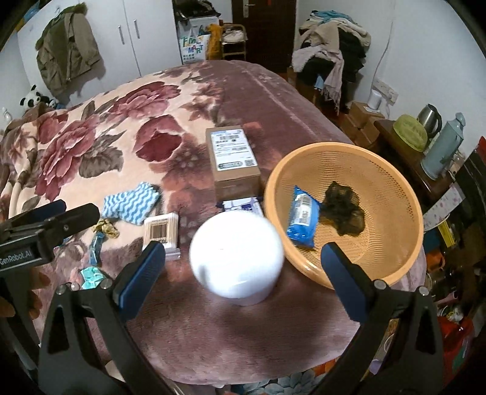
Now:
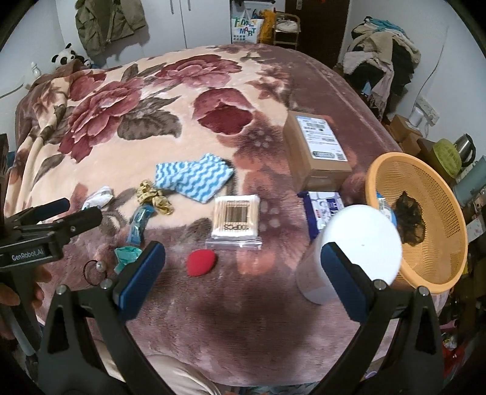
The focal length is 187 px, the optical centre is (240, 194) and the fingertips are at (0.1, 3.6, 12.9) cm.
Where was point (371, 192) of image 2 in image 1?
[268, 193]
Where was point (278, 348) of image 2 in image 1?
[205, 345]
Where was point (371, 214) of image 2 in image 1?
[240, 219]
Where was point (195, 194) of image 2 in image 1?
[131, 218]
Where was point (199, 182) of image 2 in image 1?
[132, 208]
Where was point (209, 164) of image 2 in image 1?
[140, 191]
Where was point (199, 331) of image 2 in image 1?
[143, 331]
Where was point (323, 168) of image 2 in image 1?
[228, 178]
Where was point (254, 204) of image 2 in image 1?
[172, 221]
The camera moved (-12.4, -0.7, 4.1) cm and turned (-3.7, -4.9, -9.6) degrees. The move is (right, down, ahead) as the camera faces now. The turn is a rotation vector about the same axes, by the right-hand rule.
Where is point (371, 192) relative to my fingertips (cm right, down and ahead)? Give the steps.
Match in image 1: (268, 193)
Lens distortion: too large to triangulate
Estimated depth ≈ 21.9 cm
Right of the camera ≈ 18.7 cm
Down from the camera ≈ -0.2 cm
From the fingertips = (right, down, depth) - fingertips = (18.7, -0.2, 21.9) - (0.1, 3.6, 12.9) = (18.6, -3.8, 9.0) cm
Between the fingers? no
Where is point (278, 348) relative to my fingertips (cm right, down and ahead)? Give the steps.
Match in image 1: (205, 345)
Lens distortion: too large to triangulate
Estimated depth ≈ 19.2 cm
Right of the camera ≈ 5.4 cm
Down from the camera ≈ 21.6 cm
From the fingertips = (right, down, depth) - fingertips = (5.4, 21.6, 19.2) - (0.1, 3.6, 12.9) = (5.3, 18.0, 6.3) cm
Between the fingers? no
